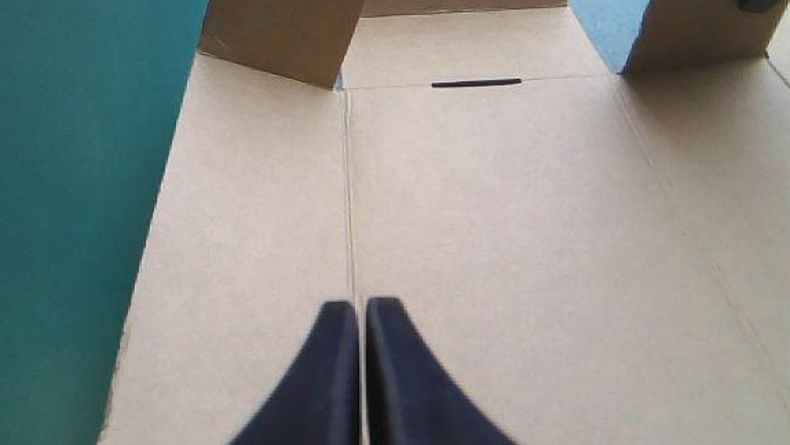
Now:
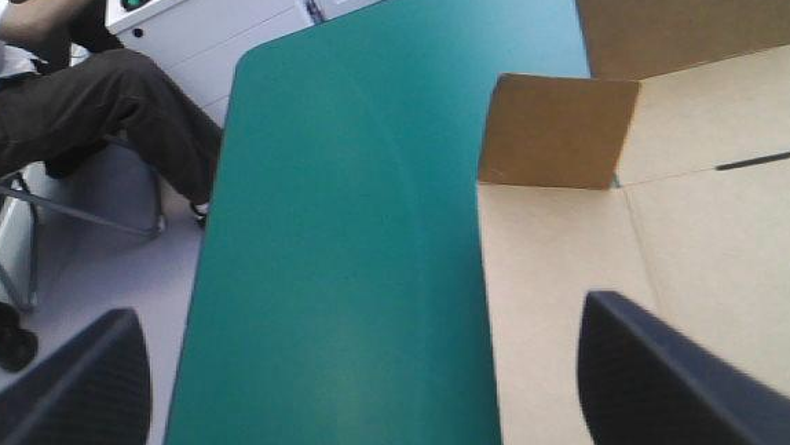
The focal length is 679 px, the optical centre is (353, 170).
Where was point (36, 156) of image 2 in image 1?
out of view
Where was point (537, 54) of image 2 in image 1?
out of view
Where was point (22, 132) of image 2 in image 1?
out of view
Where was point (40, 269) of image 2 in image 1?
out of view
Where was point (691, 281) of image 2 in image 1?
[382, 166]
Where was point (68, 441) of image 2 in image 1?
on the gripper
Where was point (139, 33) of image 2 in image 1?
out of view
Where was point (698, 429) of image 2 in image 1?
on the gripper
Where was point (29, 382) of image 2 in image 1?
on the gripper
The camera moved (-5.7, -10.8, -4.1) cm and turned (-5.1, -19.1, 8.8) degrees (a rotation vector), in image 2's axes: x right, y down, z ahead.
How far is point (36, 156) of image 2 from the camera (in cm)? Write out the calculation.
Same point in image 1: out of view, so can't triangulate
Depth ≈ 142.7 cm
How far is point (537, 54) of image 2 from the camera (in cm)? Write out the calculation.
Same point in image 1: out of view, so can't triangulate
Depth ≈ 57.6 cm
